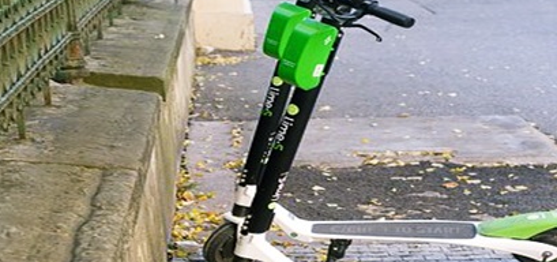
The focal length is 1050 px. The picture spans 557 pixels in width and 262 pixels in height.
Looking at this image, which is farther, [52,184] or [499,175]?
[499,175]

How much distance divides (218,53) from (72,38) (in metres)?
6.72

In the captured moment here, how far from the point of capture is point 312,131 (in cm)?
763

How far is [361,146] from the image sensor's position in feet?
23.5

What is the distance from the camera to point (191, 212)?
564 cm

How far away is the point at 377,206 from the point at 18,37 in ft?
9.33

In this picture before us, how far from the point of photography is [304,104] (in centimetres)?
388

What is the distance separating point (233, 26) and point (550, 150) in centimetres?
513

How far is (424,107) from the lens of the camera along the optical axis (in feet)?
28.1

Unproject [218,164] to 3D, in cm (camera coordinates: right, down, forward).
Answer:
(-38, 21, 668)

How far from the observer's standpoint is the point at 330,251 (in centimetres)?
465

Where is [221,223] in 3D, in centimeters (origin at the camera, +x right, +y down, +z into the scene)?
(-30, 48, 546)

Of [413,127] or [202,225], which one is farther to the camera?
[413,127]

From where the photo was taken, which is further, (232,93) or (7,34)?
(232,93)

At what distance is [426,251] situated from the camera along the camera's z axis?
16.6ft

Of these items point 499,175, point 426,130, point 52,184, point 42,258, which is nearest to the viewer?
point 42,258

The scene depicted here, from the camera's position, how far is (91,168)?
3.36 m

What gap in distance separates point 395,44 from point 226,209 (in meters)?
6.64

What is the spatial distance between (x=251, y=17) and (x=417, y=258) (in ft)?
22.1

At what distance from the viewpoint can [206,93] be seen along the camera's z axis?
29.9ft

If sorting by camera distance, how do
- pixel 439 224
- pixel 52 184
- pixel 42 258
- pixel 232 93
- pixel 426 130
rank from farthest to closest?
pixel 232 93 > pixel 426 130 > pixel 439 224 > pixel 52 184 > pixel 42 258

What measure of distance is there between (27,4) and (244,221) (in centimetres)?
119

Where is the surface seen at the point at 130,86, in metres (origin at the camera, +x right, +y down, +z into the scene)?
(-0.67, -0.20, 4.80)
